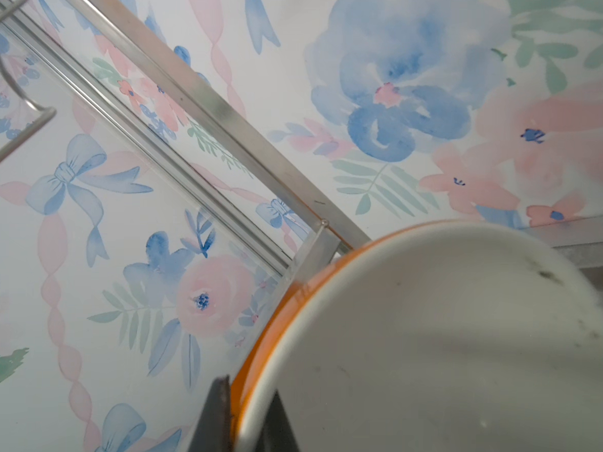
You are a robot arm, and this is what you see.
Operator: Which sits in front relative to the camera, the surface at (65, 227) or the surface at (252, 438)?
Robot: The surface at (252, 438)
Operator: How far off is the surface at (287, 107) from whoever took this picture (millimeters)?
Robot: 357mm
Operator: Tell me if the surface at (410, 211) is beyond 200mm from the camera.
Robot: Yes
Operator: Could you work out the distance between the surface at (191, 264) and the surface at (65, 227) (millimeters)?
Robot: 209mm
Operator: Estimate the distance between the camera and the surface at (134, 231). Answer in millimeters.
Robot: 544mm
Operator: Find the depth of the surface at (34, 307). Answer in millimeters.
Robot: 455mm
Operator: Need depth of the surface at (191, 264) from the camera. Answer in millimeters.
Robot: 587mm
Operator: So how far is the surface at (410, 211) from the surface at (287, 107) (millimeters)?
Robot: 164mm
